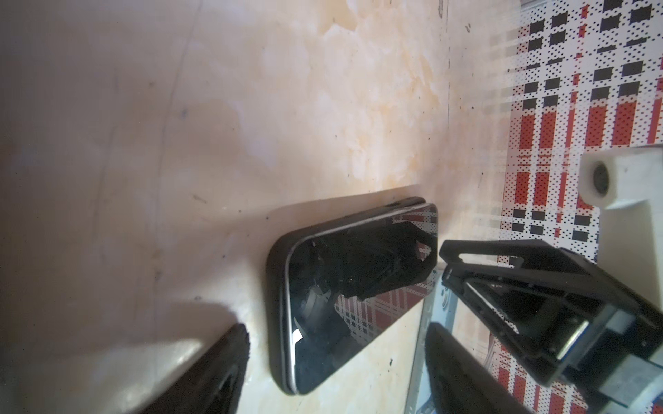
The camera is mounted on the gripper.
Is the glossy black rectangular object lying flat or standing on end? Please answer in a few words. Lying flat.
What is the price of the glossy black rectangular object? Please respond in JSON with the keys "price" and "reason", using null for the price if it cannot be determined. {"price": null, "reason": "The price cannot be determined from the photo."}
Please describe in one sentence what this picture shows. A glossy black rectangular object resembling a phone or phone case is on a pale, marked surface, with black and white gripper parts and a red, black and white checked pattern at the right.
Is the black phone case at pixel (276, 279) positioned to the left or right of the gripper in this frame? Left.
